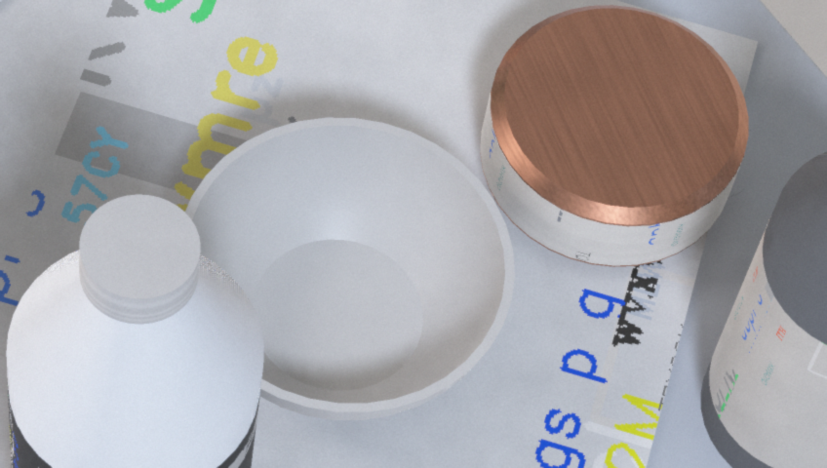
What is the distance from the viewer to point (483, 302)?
875mm

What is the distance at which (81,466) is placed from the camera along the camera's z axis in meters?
0.729

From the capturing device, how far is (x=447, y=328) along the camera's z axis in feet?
2.901

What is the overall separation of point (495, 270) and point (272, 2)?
14.2 centimetres

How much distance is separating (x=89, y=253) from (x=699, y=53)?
0.294 metres

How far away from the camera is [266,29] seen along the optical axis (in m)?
0.947

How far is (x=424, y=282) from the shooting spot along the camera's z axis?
0.896 m

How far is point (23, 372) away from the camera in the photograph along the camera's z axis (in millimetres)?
727

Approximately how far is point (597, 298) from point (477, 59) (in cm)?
9.9

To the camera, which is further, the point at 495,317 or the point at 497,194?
the point at 497,194

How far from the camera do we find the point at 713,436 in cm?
88.4

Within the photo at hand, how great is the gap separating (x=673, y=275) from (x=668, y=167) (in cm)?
4.1

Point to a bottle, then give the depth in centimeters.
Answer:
(135, 351), 70.6 centimeters

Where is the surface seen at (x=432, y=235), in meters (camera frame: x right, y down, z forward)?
(0.006, 0.000, 0.896)

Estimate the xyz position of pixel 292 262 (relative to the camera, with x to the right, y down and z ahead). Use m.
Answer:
(-0.039, 0.009, 0.898)

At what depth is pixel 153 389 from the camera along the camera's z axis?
2.338ft
